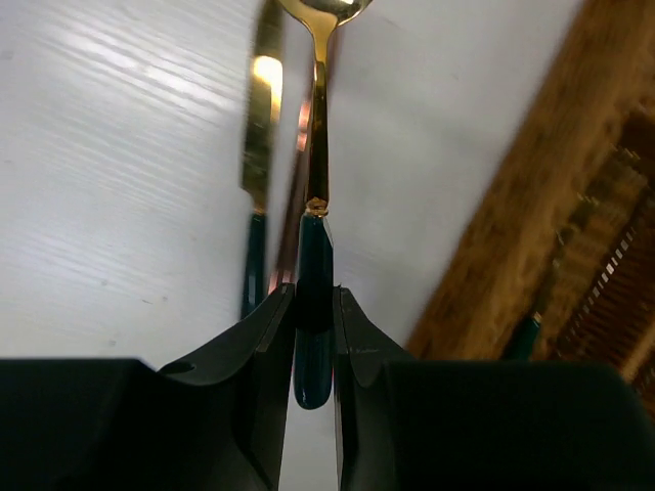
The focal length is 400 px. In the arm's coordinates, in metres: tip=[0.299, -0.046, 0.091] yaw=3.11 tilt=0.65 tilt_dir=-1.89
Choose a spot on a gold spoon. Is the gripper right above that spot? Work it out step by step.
Gold spoon: pixel (321, 15)
Spot straight below the gripper: (311, 294)
Gap right in the picture ~ 0.017 m
Gap up in the picture ~ 0.113 m
Picture right, in the arm's axes = (cos(yaw), sin(yaw)) = (cos(3.11), sin(3.11)) = (-1.000, 0.032)
Picture up, in the arm's axes = (-sin(yaw), cos(yaw)) = (-0.032, -1.000)
Move = gap right * picture right + gap up * picture up = 0.017 * (-1.000, 0.032) + 0.113 * (-0.032, -1.000) = (-0.021, -0.112) m
Goal = tip + move = (0.299, -0.046) + (-0.021, -0.112) = (0.278, -0.158) m
Distance to move = sqrt((-0.021)**2 + (-0.112)**2) = 0.114 m
Lined up (within 0.02 m)? 0.114 >= 0.02, so no
